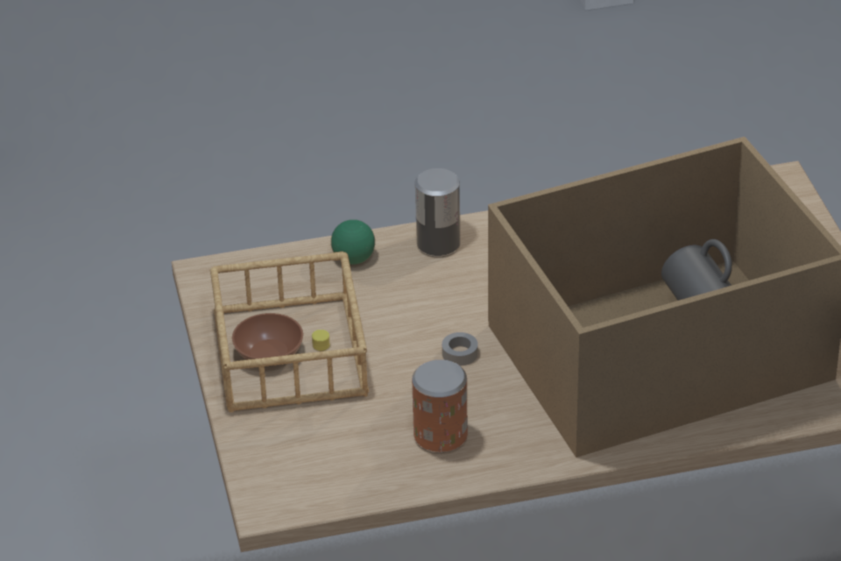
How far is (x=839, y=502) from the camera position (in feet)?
14.169

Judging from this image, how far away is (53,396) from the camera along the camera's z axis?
458.3cm

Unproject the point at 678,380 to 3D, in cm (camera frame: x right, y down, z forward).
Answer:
(34.7, 13.5, 323.6)

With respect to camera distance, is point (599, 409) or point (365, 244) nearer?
point (599, 409)

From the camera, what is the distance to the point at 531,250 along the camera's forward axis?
339.7cm

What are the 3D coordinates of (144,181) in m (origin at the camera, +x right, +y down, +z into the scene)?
(-0.588, -0.211, 5.109)

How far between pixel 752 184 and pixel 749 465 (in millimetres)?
1083

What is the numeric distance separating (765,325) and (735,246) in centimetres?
32.6

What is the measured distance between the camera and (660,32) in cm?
550.7

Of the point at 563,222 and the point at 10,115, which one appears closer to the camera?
the point at 563,222

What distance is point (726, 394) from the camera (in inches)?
129.57

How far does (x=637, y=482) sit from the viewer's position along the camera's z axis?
172.03 inches

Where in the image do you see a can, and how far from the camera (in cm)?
(437,212), 353.3 cm

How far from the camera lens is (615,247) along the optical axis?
345.7cm

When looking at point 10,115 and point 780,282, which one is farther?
point 10,115

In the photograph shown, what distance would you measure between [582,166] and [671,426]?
74.09 inches

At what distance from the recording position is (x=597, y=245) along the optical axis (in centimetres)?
344.2

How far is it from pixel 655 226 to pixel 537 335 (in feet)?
1.001

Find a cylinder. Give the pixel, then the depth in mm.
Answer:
(321, 340), 3417 mm
